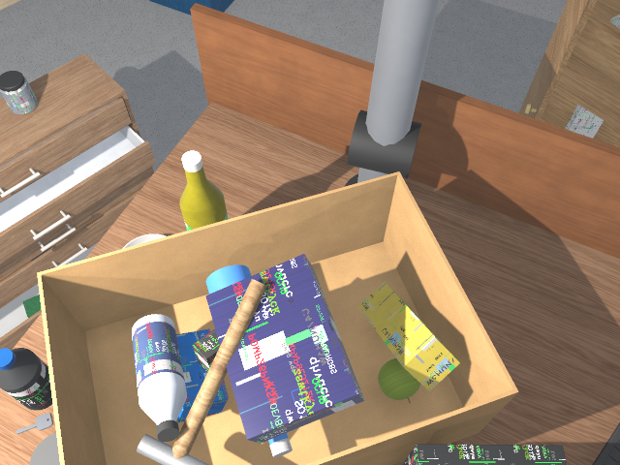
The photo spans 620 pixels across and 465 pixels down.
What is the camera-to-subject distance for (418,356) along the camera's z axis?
2.926ft

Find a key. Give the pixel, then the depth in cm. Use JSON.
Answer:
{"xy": [39, 423], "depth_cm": 100.1}

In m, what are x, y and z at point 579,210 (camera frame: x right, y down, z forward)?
(0.507, -0.041, 1.135)

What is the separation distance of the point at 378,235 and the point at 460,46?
191.1cm

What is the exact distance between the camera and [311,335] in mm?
841

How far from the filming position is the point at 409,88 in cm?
94.6

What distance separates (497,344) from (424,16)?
0.587 meters

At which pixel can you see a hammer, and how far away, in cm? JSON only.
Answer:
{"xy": [206, 389], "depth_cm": 84.2}

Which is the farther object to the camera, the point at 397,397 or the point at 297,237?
the point at 297,237

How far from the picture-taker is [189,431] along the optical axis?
2.734ft

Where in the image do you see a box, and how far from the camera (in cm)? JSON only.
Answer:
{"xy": [408, 337], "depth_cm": 92.5}

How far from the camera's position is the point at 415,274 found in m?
1.072

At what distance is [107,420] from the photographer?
1.005m

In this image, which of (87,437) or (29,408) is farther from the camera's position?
(29,408)

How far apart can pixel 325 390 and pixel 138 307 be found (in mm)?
440

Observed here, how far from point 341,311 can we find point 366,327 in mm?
56

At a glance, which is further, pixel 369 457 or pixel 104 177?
pixel 104 177

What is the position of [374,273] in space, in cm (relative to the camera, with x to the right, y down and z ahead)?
(12.4, 8.0, 116.0)

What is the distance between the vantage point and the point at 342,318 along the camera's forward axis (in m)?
1.109

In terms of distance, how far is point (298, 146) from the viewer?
1.332m
